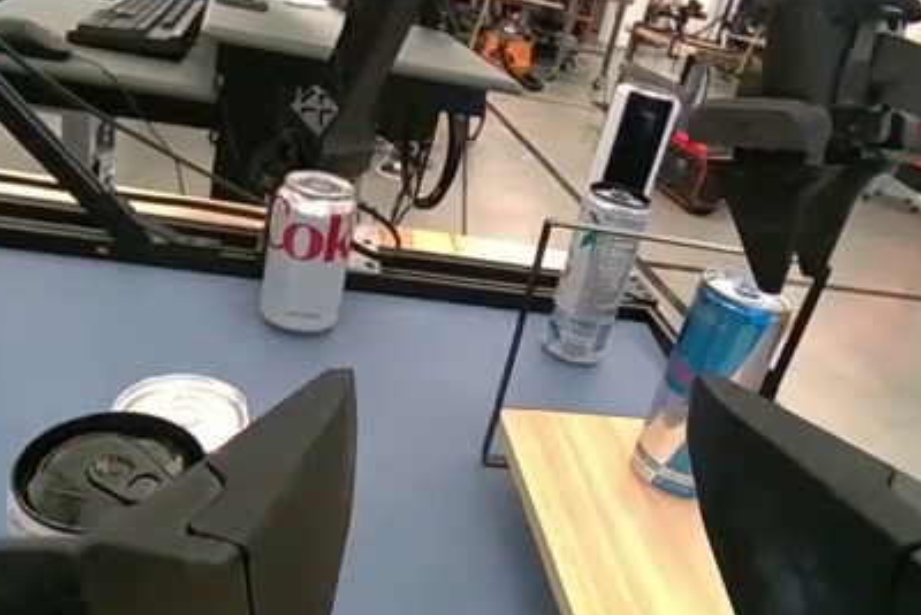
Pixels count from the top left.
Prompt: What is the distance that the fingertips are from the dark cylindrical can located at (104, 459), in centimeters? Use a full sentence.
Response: Right now, the dark cylindrical can located at (104, 459) is 17.7 centimeters from the gripper tips.

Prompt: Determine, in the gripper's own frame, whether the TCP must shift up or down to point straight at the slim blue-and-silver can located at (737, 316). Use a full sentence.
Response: In the end effector's frame, the vertical direction toward the slim blue-and-silver can located at (737, 316) is down.

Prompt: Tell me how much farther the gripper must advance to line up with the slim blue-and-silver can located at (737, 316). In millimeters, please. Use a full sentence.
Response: Along where the gripper points, the separation between its tips and the slim blue-and-silver can located at (737, 316) is 288 millimeters.

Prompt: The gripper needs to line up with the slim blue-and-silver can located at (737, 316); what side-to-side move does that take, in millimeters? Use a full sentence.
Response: Measured sideways from the fingers, the position of the slim blue-and-silver can located at (737, 316) is 144 millimeters right.

